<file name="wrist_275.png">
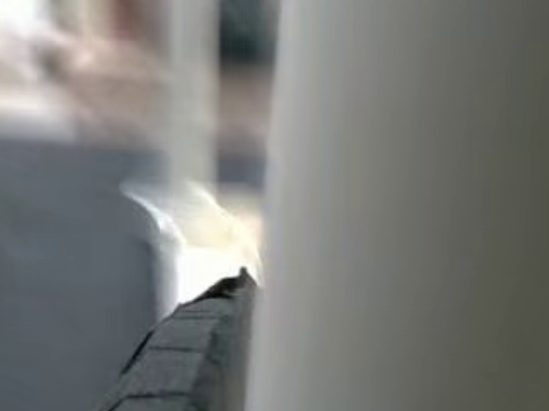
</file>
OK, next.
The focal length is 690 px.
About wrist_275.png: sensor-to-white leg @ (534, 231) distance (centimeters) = 5.1
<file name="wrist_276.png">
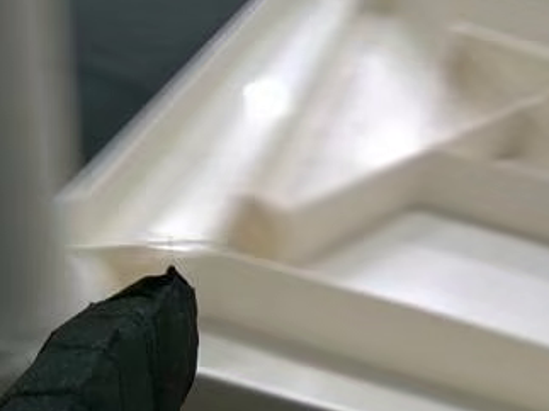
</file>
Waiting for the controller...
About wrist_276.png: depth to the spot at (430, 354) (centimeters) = 17.5
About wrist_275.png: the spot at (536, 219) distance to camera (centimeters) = 5.0
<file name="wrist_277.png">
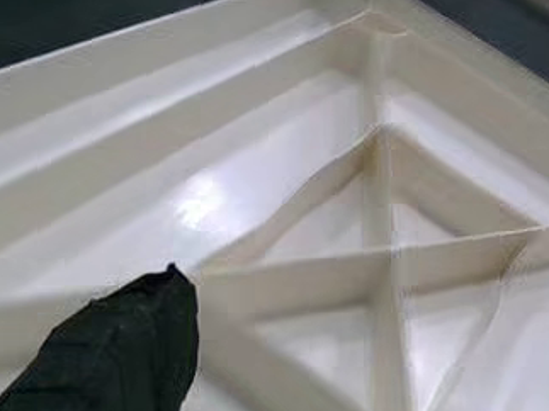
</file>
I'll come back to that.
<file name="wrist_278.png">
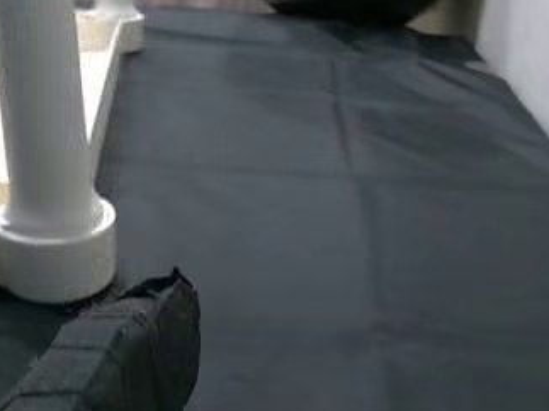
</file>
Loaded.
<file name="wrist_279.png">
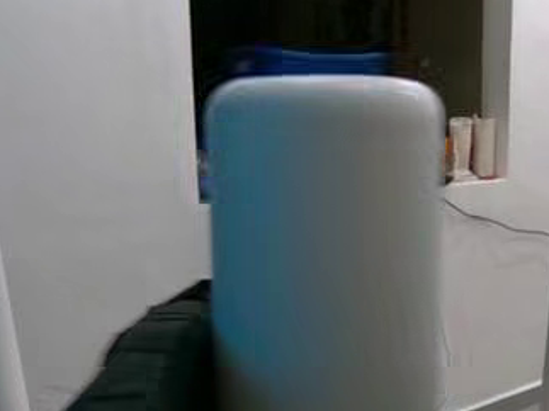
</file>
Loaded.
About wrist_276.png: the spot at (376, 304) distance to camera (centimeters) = 17.5
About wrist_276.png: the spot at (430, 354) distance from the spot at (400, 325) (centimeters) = 1.1
